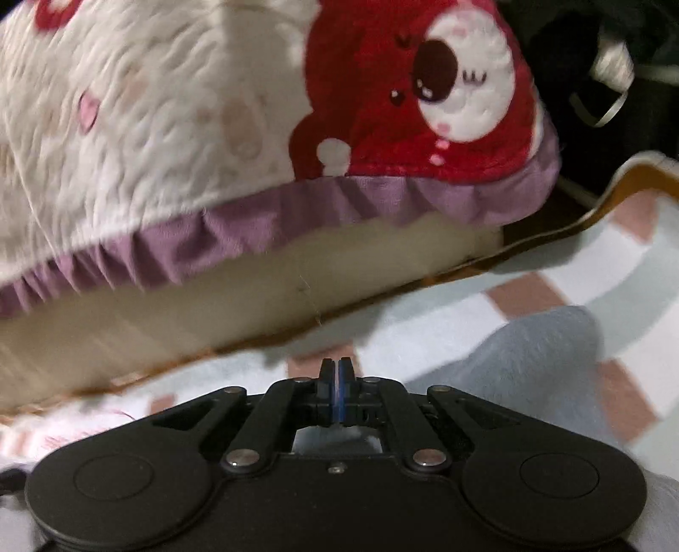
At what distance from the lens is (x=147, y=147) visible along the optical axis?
16.7cm

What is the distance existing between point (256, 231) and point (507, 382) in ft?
0.656

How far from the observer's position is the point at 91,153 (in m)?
0.166

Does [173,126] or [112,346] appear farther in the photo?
[112,346]

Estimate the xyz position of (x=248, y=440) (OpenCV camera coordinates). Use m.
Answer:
(-0.018, 0.033, 0.060)

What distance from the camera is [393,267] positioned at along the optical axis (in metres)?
0.293

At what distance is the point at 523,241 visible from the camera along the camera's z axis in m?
0.299

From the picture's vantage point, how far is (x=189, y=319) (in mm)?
299

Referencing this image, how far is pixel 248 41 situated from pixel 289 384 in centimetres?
21.1

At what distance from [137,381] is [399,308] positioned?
334mm

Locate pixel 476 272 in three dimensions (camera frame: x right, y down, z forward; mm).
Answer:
(146, -15, 290)

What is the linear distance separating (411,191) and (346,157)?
0.057 m

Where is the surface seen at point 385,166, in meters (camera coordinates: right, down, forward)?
(0.040, -0.092, 0.224)

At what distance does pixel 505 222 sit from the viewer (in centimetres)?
22.9

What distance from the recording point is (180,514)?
3.5 cm

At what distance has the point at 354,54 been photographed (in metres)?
0.175

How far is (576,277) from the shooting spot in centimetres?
23.7

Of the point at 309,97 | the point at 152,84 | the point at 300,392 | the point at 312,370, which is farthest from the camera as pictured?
the point at 312,370

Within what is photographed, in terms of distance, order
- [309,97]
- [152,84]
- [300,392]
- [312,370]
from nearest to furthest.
[300,392], [152,84], [309,97], [312,370]

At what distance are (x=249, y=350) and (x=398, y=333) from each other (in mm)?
156

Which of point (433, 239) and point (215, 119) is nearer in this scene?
point (215, 119)

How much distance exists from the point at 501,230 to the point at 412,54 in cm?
20.2
